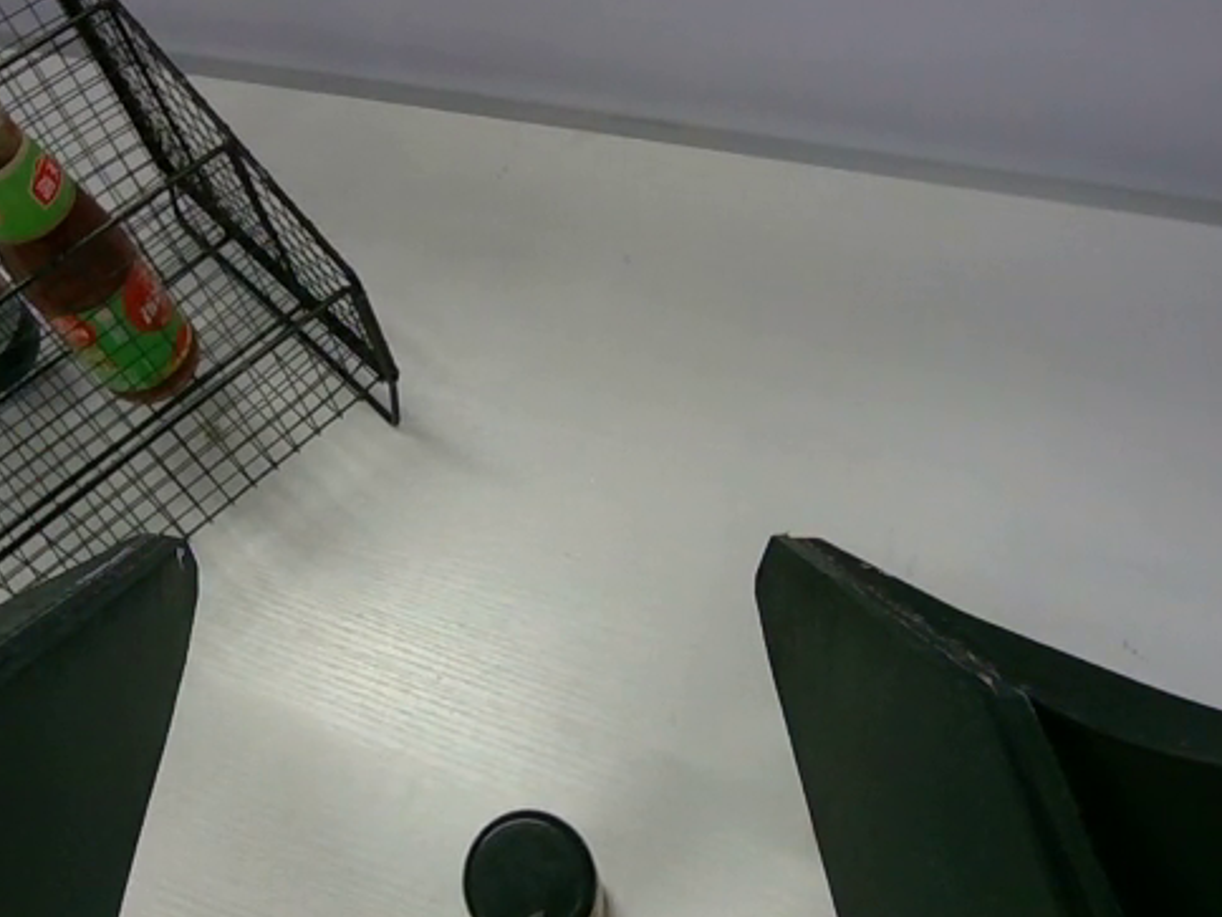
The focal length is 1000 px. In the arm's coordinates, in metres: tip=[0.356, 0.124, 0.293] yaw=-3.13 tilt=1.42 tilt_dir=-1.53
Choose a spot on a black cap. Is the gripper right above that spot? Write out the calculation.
Black cap: pixel (526, 870)
Spot straight below the gripper: (592, 861)
Gap right in the picture ≈ -0.014 m
Gap up in the picture ≈ -0.017 m
Picture right, in the arm's axes = (cos(yaw), sin(yaw)) = (cos(-3.13), sin(-3.13)) = (-1.000, -0.012)
Picture up, in the arm's axes = (-sin(yaw), cos(yaw)) = (0.012, -1.000)
Move = gap right × picture right + gap up × picture up = -0.014 × (-1.000, -0.012) + (-0.017) × (0.012, -1.000) = (0.014, 0.017) m
New position = tip + move = (0.356, 0.124) + (0.014, 0.017) = (0.370, 0.141) m
Distance to move = √(0.014² + 0.017²) = 0.022 m
Lined up (within 0.02 m)? 0.022 ≥ 0.02, so no
